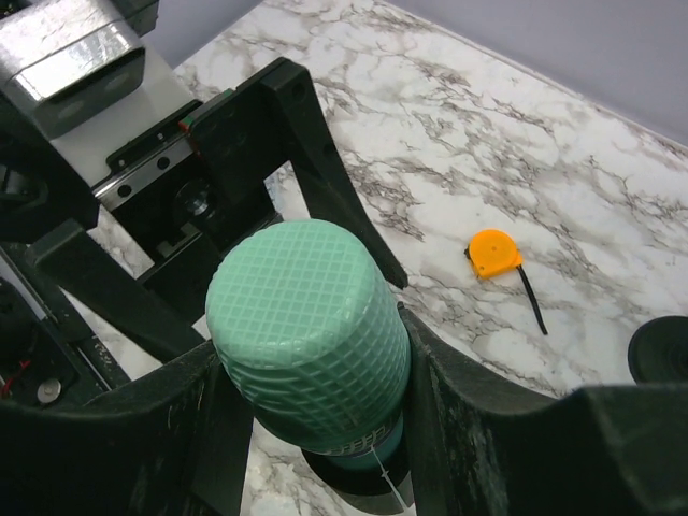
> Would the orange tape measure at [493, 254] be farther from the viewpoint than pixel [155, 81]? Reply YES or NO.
YES
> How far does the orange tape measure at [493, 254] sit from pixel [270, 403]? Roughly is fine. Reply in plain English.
approx 18 in
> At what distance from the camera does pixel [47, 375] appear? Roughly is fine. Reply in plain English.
Its depth is about 21 in.
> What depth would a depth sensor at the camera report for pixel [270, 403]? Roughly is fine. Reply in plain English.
Somewhere near 4 in.
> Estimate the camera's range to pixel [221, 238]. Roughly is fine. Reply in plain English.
Maybe 9 in.
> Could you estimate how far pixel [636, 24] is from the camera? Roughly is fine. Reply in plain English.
Roughly 20 in from the viewpoint.
